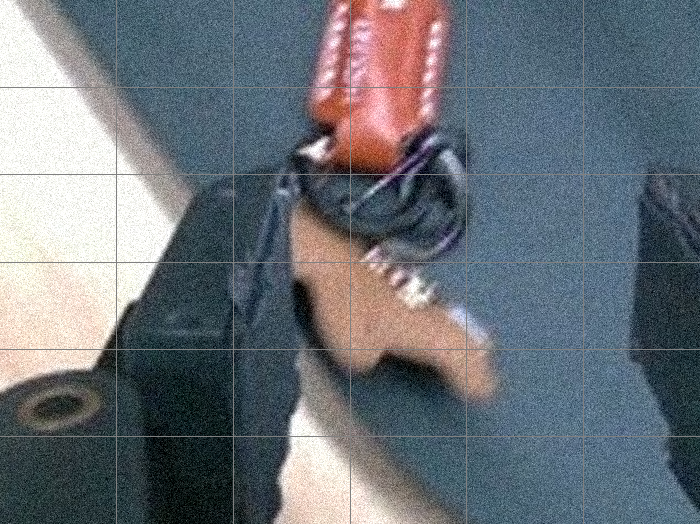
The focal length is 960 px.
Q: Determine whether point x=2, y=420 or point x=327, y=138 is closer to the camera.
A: Point x=2, y=420
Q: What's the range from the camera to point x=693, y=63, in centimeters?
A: 20.2 centimetres
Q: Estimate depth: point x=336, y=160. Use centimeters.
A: 19.4 centimetres
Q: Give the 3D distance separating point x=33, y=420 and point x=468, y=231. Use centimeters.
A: 13.5 centimetres
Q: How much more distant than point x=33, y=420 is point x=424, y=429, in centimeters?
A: 11.8 centimetres
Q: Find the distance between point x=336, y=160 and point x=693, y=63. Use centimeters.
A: 8.1 centimetres
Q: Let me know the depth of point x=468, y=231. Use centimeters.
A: 19.7 centimetres
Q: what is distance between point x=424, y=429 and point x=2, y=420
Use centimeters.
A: 12.7 centimetres
